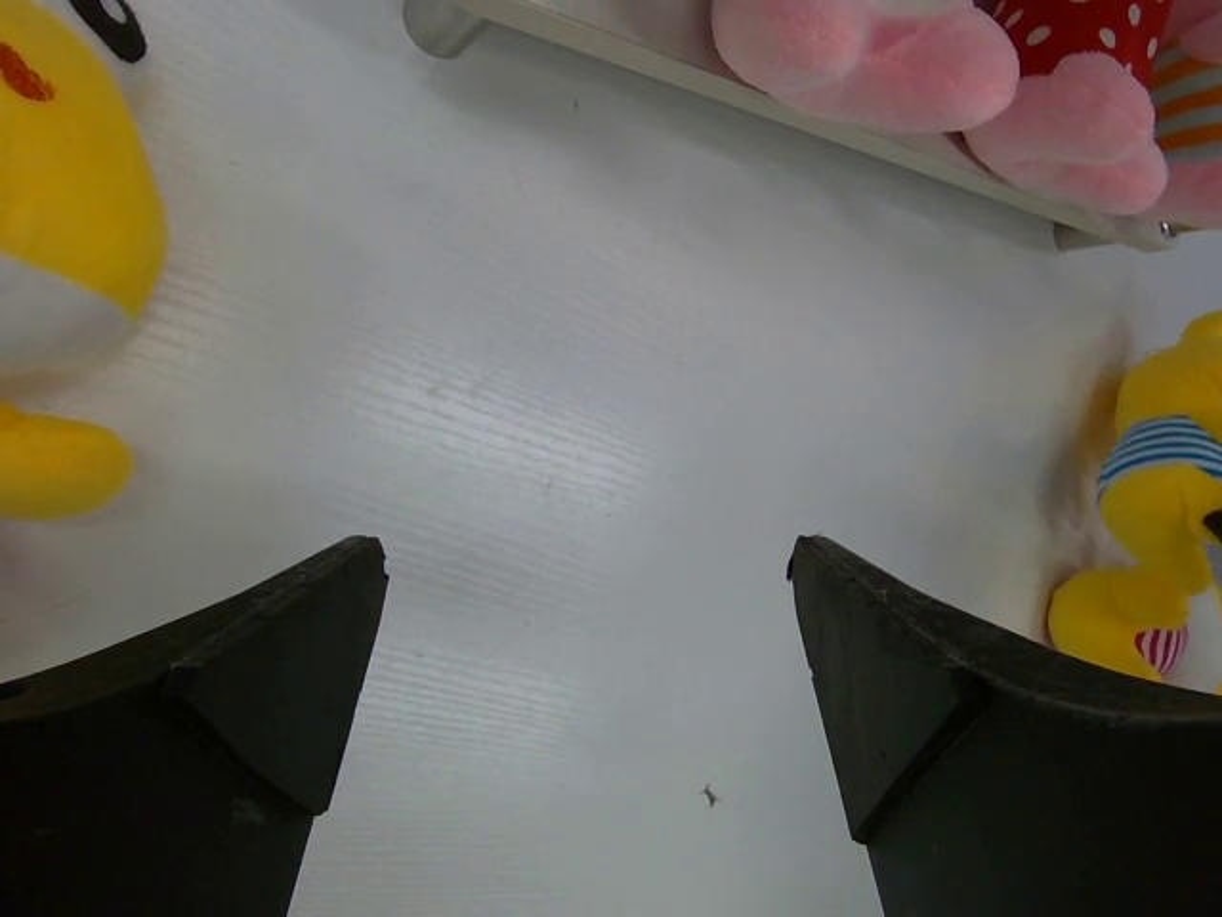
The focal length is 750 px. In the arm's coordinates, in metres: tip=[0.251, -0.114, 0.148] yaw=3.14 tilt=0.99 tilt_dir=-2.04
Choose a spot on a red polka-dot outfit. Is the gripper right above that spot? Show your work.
Red polka-dot outfit: pixel (1051, 29)
Going straight down, the gripper lands at: (375, 502)
Error right in the picture ≈ 0.222 m
Error up in the picture ≈ 0.176 m
Picture right, in the arm's axes = (cos(yaw), sin(yaw)) = (cos(3.14), sin(3.14)) = (-1.000, 0.002)
Picture up, in the arm's axes = (-sin(yaw), cos(yaw)) = (-0.002, -1.000)
Move = error right × picture right + error up × picture up = 0.222 × (-1.000, 0.002) + 0.176 × (-0.002, -1.000) = (-0.222, -0.176) m
Target = tip + move = (0.251, -0.114) + (-0.222, -0.176) = (0.029, -0.290) m
Length of the move = √((-0.222)² + (-0.176)²) = 0.283 m
Lined up (within 0.02 m)? 0.283 ≥ 0.02, so no
